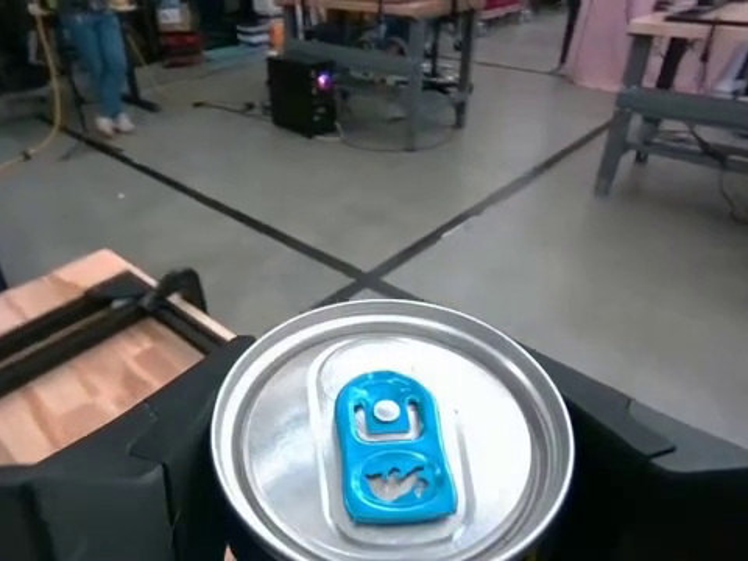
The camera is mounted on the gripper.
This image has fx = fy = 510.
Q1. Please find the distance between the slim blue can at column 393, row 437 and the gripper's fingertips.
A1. Estimated at 4cm.

